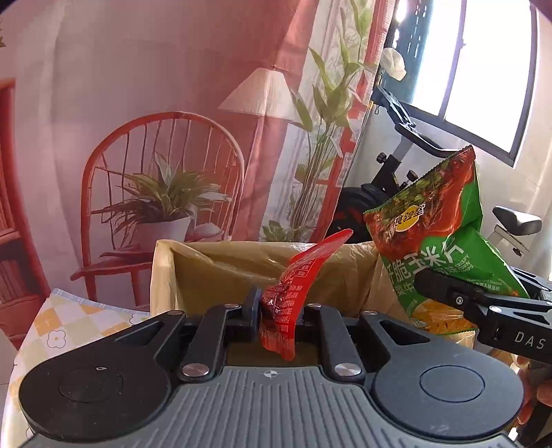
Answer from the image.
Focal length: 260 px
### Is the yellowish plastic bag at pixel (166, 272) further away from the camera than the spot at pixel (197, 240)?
No

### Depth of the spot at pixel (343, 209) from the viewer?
About 1.285 meters

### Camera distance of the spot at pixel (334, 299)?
About 0.358 meters

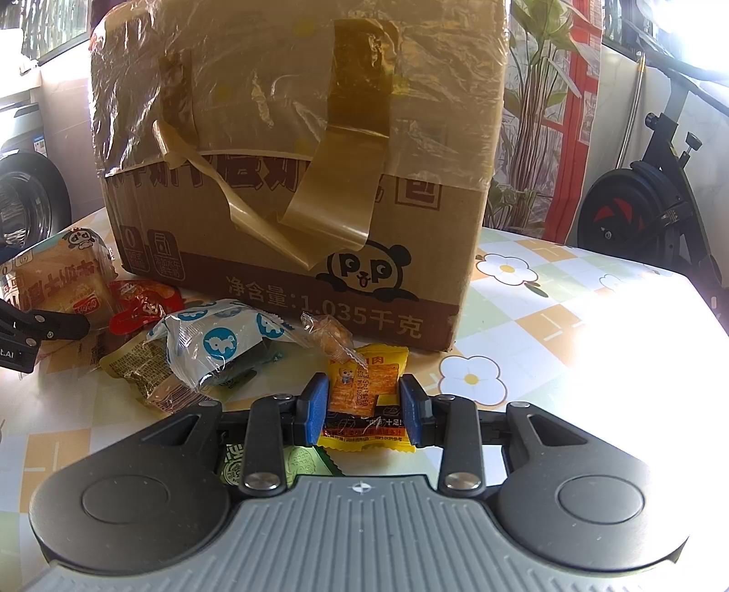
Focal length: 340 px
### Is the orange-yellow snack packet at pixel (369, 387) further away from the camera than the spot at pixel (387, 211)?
No

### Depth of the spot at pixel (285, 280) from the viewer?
About 0.196 meters

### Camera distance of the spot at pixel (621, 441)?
About 0.132 meters

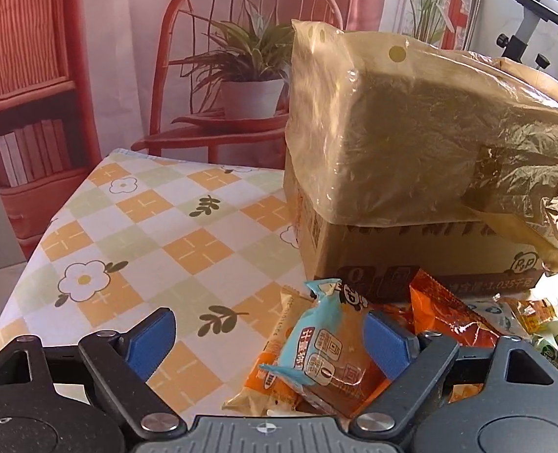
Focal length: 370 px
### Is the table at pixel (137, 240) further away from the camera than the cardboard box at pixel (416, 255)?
Yes

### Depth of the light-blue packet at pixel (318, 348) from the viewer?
About 0.217 meters

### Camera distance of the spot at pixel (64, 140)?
About 0.536 meters

